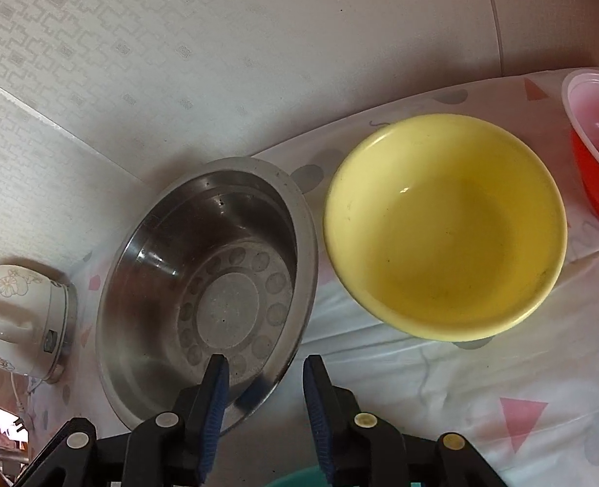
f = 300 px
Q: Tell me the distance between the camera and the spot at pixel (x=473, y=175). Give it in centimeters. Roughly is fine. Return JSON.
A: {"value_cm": 14}
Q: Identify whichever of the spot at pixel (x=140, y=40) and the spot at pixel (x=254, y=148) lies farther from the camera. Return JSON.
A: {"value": "spot at pixel (x=254, y=148)"}
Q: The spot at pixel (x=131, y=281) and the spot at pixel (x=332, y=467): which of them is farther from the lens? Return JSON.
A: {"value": "spot at pixel (x=131, y=281)"}
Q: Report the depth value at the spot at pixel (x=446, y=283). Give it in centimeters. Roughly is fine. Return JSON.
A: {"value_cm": 14}
